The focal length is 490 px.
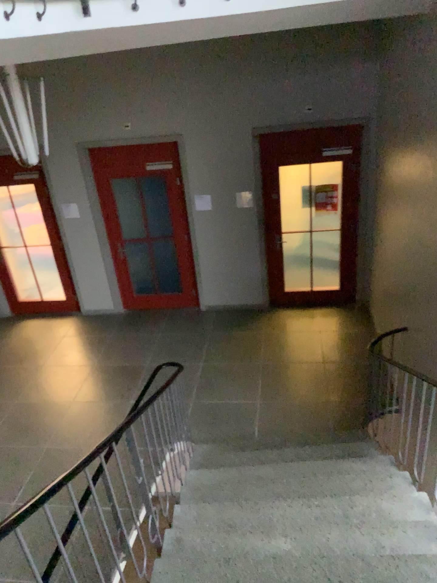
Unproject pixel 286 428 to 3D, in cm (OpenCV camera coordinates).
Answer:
(67, 137, 468)

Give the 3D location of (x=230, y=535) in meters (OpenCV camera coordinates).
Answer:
(0.07, 1.41, 2.75)

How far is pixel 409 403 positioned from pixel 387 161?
2.20 meters

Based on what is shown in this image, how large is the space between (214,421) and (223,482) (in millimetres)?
1373

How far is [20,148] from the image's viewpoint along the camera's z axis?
3.98 meters

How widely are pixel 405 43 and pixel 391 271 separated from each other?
1.99m

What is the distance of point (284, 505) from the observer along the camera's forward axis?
3.12 metres

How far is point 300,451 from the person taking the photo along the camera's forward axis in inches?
164

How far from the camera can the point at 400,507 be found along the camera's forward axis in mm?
3043

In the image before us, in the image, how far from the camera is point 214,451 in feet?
14.0

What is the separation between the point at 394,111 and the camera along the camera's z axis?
416cm

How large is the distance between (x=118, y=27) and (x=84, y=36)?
0.70 ft

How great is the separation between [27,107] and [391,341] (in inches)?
153

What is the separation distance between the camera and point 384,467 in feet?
12.3

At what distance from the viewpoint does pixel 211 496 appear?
3287 mm

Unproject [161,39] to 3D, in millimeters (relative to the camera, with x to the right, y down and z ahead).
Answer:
(-351, -1546, 3055)

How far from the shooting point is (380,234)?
15.4 ft
